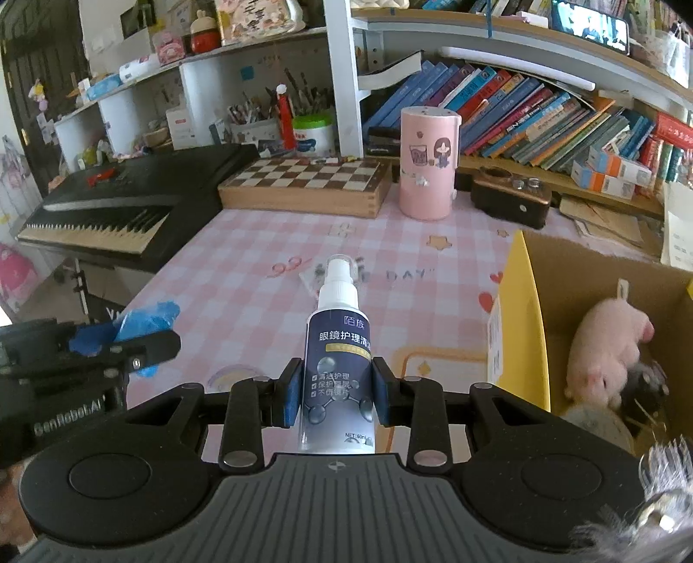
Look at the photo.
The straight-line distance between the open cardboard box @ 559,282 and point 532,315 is 11cm.
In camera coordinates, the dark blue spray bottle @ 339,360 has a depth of 13cm.
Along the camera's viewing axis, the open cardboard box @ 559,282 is 25cm out.
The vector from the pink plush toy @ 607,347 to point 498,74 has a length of 52cm.
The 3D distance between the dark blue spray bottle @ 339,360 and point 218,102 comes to 88cm.
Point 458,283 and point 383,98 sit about 44cm from each other.
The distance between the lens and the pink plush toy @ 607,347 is 20cm.
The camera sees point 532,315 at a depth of 18cm.
